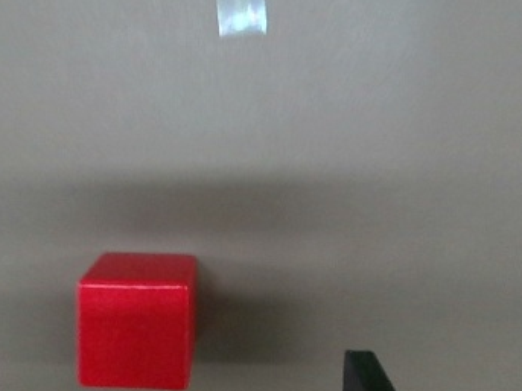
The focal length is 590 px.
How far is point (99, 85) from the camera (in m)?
0.30
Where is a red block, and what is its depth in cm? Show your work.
Position in the image: (134, 294)
Endpoints: (78, 319), (194, 322)
Size in pixels = √((194 − 78)² + (322 − 319)²) = 116 px
Physical size ≈ 5.1 cm
Depth = focal length × physical size ÷ size in pixels = 590 × 5.1 ÷ 116 = 25.9 cm
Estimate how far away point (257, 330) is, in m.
0.31
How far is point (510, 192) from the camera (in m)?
0.30
